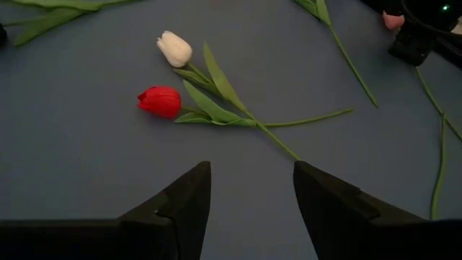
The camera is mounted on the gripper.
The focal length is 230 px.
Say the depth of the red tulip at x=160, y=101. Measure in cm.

25.3

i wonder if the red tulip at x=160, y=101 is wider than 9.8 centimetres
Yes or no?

No.

